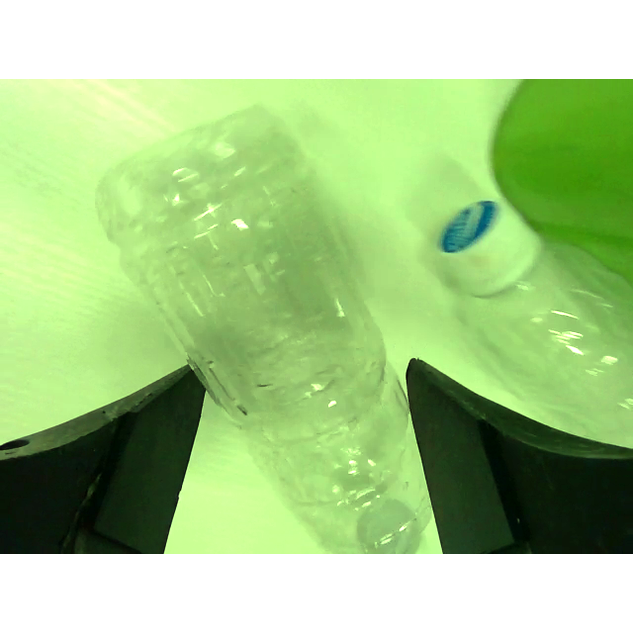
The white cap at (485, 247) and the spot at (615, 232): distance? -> 1.6in
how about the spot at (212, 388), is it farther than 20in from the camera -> no
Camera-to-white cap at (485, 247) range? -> 5.4in
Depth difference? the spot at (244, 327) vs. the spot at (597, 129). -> 1.9in
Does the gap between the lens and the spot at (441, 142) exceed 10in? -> no
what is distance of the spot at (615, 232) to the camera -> 5.1in
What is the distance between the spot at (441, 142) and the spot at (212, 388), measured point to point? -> 5.7in
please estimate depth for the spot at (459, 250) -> 5.5in
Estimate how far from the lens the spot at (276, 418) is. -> 7.0in
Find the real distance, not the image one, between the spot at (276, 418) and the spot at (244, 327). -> 1.8in
